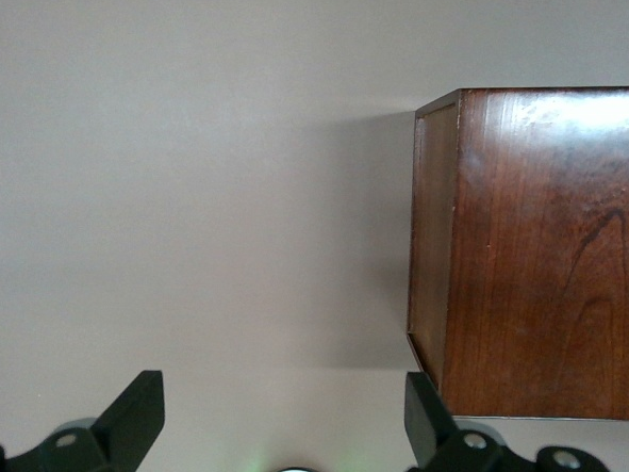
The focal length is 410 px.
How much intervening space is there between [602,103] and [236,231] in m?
0.48

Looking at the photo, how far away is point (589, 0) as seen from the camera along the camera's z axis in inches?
21.87

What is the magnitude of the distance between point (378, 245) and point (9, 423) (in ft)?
2.34

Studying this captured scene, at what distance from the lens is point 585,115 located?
1.259 ft

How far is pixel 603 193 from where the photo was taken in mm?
397

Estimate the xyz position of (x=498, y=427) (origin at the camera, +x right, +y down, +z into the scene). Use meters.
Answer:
(0.305, 0.318, 0.681)

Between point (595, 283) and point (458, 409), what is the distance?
0.630 ft

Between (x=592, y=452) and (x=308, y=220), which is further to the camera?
(x=592, y=452)

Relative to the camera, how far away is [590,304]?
0.42m

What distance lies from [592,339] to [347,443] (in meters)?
0.43

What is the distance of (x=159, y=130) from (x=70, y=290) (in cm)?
30.1

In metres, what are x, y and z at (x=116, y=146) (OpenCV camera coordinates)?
(-0.299, -0.135, 0.616)

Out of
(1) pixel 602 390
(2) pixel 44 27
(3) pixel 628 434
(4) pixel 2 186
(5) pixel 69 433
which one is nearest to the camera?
(5) pixel 69 433

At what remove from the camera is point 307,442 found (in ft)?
2.30

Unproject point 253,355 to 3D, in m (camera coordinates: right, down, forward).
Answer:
(-0.099, 0.195, 0.672)

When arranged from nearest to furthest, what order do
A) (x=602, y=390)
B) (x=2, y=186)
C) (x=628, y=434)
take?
(x=602, y=390)
(x=2, y=186)
(x=628, y=434)

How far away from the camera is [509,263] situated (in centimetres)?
41.4

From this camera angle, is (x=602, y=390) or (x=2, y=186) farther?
(x=2, y=186)

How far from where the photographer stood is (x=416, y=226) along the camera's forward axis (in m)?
0.59

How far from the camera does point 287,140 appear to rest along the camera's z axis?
60.6 cm

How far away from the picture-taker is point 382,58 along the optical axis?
0.58m

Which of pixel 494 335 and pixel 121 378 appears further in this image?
pixel 121 378

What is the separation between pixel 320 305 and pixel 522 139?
1.241 feet
